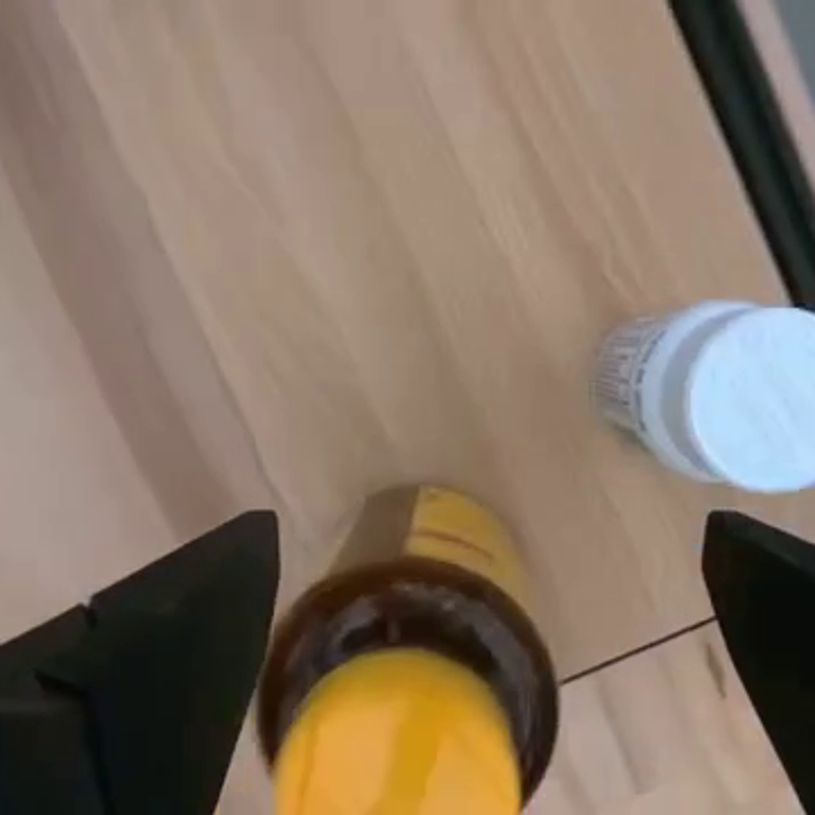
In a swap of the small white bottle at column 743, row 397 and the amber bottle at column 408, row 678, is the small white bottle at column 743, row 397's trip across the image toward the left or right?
left
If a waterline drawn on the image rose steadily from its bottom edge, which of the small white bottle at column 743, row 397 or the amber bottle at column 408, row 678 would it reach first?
the amber bottle
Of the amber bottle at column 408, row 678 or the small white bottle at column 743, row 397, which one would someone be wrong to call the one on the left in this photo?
the small white bottle
